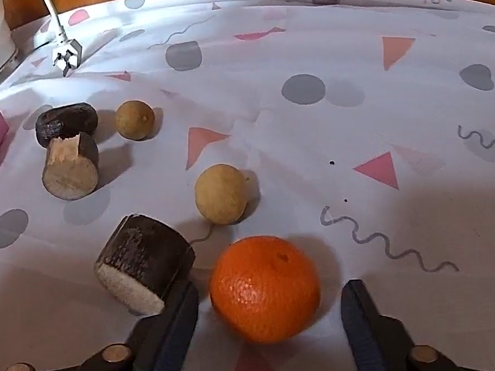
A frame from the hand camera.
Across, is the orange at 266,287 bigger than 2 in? no
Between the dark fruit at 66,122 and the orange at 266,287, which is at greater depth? the dark fruit
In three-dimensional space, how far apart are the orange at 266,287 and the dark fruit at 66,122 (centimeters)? about 16.9 cm
